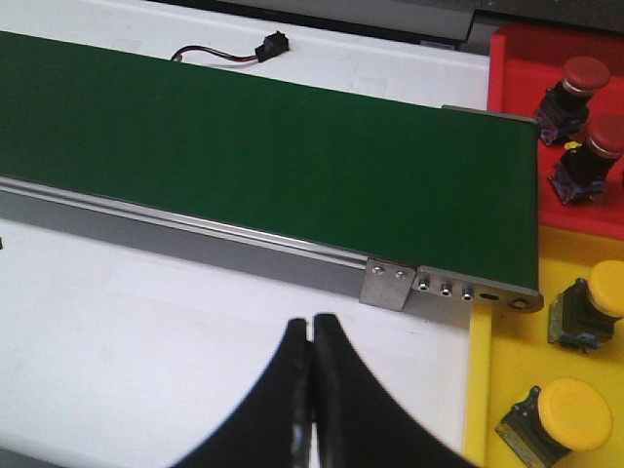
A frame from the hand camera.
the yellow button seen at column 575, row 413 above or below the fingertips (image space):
below
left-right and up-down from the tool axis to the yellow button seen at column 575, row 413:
13.8 cm to the right; 11.5 cm down
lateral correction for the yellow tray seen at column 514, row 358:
right
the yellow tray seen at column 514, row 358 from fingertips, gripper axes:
14.4 cm to the right; 14.4 cm down; 19.7 cm forward
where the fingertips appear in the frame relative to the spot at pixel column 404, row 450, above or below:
above
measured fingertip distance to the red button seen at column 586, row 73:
39.8 cm
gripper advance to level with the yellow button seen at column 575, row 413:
10.9 cm
